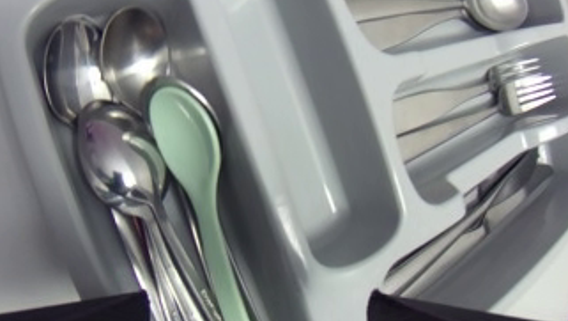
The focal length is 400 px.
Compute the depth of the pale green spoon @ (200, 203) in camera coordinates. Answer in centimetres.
That's 14.1 cm.
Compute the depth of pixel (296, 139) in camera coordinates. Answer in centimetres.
That's 16.6 cm.
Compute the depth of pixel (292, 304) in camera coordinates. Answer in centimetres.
That's 13.9 cm.
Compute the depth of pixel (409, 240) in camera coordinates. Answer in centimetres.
That's 15.3 cm.
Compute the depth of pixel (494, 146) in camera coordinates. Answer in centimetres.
That's 22.2 cm.
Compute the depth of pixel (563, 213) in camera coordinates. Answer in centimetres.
That's 23.2 cm.
